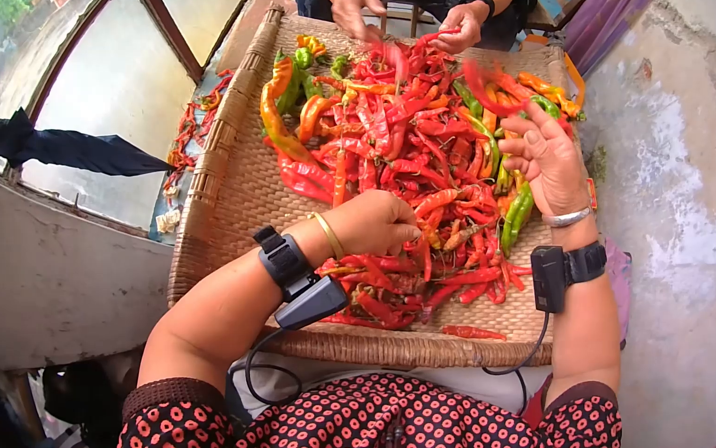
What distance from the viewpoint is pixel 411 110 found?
36.2 cm

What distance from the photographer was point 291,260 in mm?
249

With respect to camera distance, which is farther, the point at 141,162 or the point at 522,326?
the point at 141,162

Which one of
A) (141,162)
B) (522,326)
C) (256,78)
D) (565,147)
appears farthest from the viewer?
(141,162)

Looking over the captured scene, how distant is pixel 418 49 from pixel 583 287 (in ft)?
1.435

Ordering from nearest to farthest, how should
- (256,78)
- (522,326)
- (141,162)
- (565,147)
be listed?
(565,147) < (522,326) < (256,78) < (141,162)

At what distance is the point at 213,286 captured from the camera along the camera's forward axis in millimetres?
233

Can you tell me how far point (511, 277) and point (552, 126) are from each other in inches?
9.57

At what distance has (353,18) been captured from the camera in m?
0.319

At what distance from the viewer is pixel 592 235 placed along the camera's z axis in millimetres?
221

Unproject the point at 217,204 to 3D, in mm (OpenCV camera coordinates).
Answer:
(-190, -25, 355)

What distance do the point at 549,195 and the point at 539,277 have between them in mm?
82

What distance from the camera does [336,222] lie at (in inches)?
10.42

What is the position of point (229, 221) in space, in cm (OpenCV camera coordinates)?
(-17.9, -0.2, 37.1)

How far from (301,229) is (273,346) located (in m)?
0.138

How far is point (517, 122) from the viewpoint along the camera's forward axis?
10.27 inches

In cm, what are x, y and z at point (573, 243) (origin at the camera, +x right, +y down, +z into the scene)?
(21.7, 2.3, 23.2)

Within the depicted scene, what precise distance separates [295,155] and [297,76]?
0.467 feet

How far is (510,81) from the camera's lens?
42.0 cm

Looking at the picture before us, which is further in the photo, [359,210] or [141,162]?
[141,162]

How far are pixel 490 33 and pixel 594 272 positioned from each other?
22.51 inches

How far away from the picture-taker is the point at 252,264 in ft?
0.806

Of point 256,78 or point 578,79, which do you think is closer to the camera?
point 256,78
